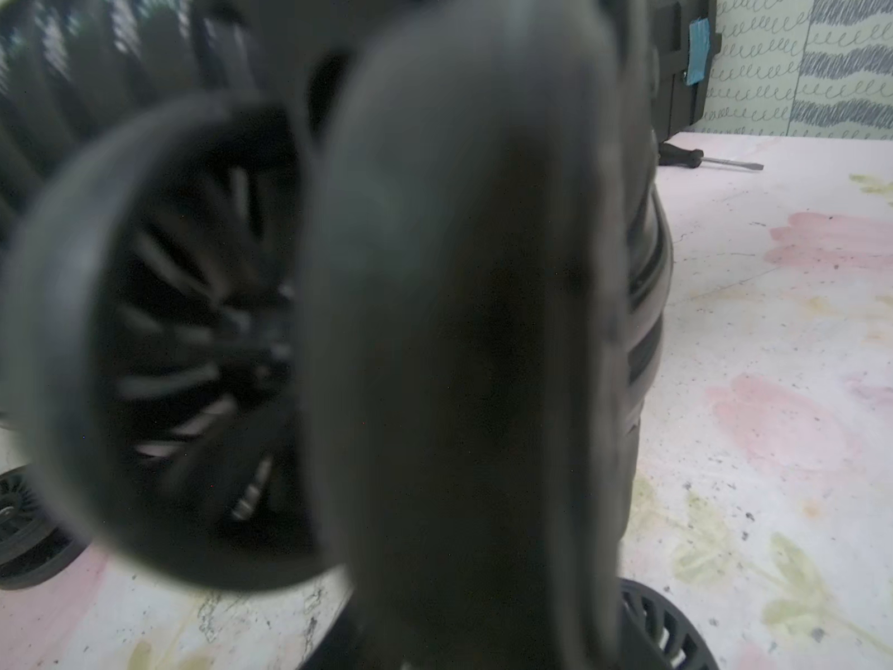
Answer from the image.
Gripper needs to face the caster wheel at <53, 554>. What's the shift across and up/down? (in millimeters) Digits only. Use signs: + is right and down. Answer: (-277, 142)
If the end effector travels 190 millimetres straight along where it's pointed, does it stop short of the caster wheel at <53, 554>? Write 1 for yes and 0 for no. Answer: 0
